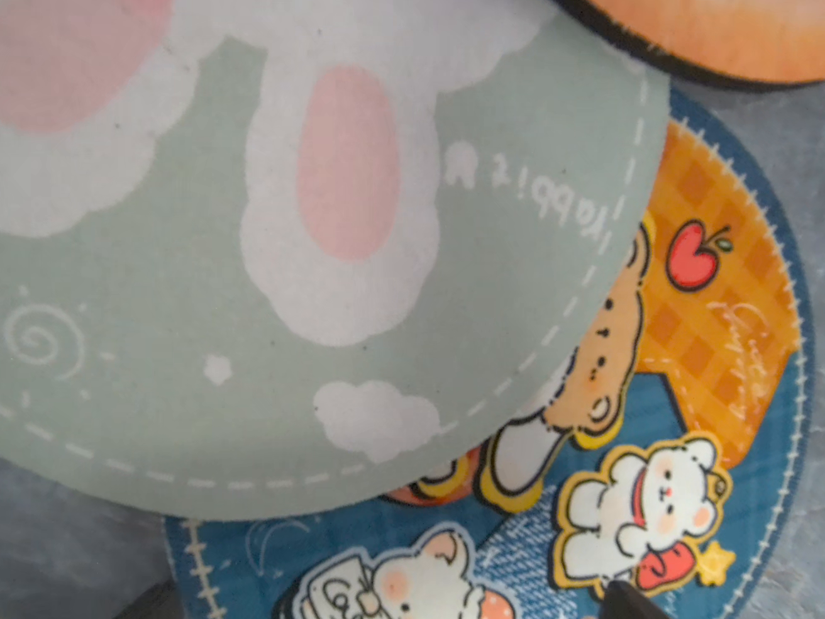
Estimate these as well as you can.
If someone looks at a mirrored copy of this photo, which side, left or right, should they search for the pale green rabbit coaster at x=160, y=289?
Right
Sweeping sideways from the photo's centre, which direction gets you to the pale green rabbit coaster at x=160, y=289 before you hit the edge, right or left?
Left
